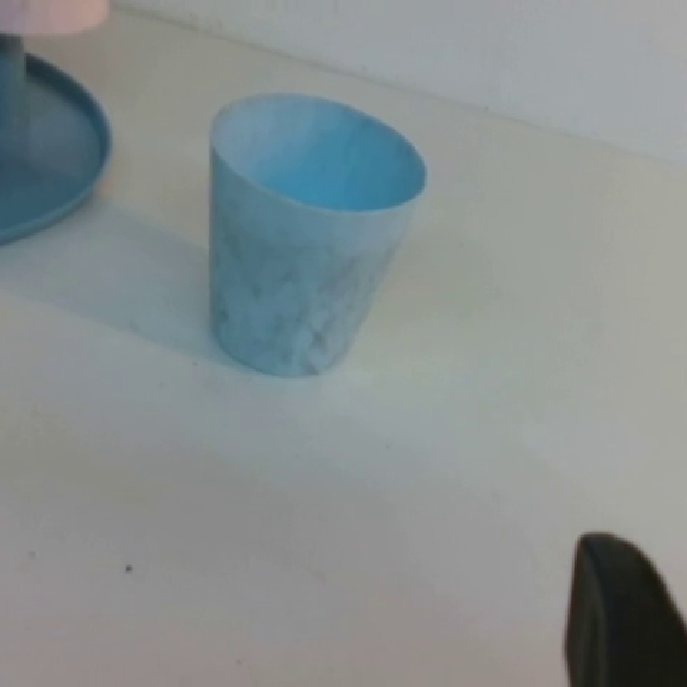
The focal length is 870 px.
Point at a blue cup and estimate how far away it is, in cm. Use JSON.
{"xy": [317, 185], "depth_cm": 36.2}
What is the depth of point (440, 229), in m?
0.46
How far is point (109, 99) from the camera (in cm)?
48.0
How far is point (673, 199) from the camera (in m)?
0.56
